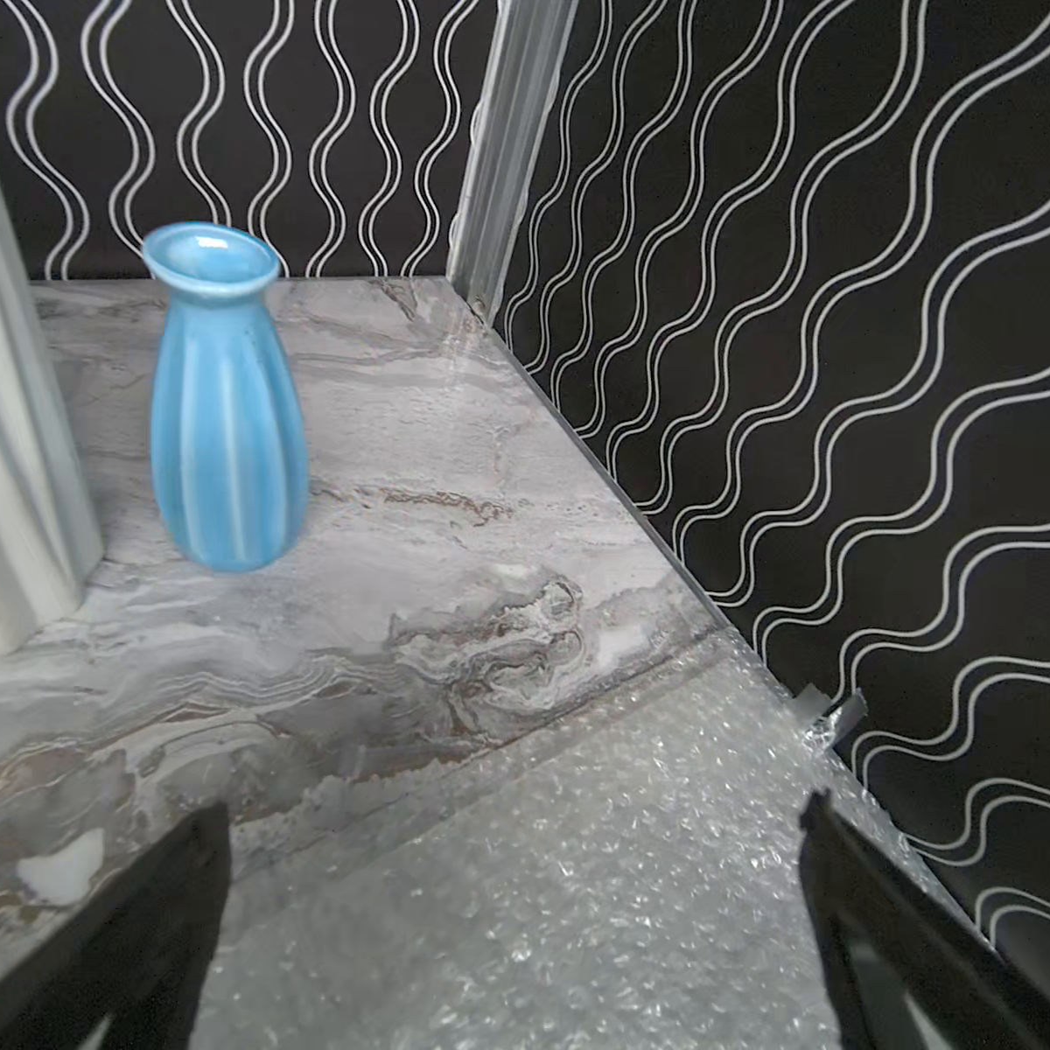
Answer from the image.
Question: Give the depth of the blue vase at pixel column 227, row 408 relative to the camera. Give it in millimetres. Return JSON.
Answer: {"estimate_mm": 200}

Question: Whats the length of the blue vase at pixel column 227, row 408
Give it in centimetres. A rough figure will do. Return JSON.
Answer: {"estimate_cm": 13}

